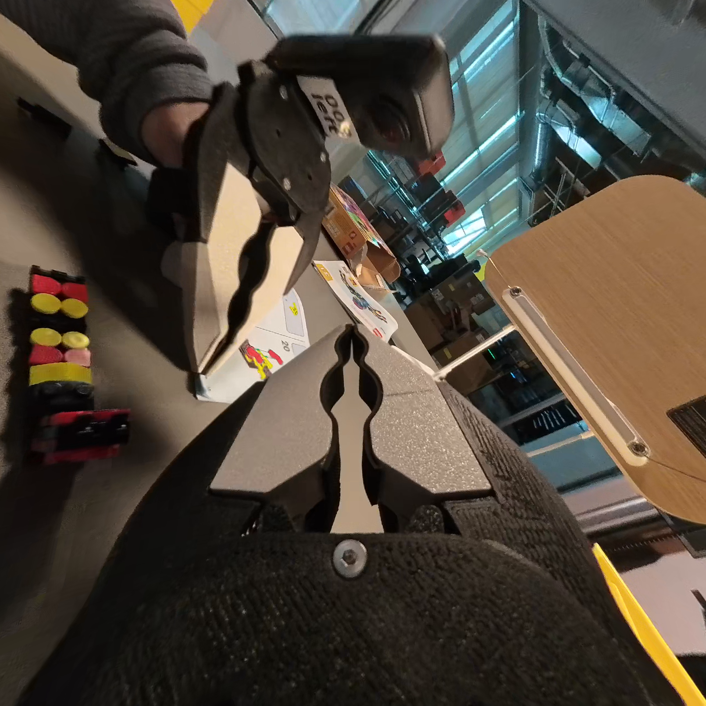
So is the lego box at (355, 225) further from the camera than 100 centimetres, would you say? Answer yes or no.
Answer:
no
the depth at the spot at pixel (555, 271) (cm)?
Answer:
35.7 centimetres
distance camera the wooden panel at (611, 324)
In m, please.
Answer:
0.321 metres
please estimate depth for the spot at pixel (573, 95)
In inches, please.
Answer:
127.4 inches
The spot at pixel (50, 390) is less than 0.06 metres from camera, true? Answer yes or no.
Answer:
no
